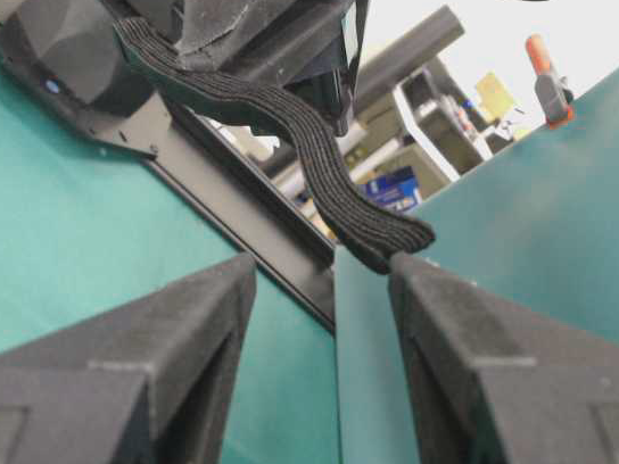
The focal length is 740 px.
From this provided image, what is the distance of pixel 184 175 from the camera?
80.3 centimetres

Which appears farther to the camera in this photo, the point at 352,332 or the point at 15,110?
the point at 352,332

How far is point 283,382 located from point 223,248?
159mm

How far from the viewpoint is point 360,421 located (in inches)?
27.30

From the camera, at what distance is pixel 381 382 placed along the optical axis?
714mm

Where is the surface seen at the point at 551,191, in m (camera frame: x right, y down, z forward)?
(0.242, -0.041, 0.738)

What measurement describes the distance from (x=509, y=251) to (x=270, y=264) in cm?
26.0

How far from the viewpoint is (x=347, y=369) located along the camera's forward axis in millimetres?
770

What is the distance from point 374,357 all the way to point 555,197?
24.1 centimetres

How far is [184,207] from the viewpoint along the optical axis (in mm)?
759

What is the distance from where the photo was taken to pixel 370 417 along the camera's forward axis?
68.7 cm

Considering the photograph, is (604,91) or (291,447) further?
(604,91)

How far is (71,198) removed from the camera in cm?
61.1

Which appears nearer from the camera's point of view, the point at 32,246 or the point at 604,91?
the point at 32,246

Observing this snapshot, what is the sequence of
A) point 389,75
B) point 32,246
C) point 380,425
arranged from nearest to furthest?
point 32,246, point 380,425, point 389,75

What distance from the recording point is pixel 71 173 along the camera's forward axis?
0.635m

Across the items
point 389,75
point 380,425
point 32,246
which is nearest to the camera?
point 32,246

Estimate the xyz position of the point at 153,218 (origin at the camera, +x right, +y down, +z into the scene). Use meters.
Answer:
(-0.145, -0.012, 0.694)

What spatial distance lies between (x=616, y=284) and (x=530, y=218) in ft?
0.505

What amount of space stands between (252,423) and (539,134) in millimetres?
460

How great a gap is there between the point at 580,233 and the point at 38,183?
46.6cm

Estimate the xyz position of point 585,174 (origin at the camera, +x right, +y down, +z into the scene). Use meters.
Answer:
(0.269, -0.056, 0.717)

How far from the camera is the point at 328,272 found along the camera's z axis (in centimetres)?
94.0
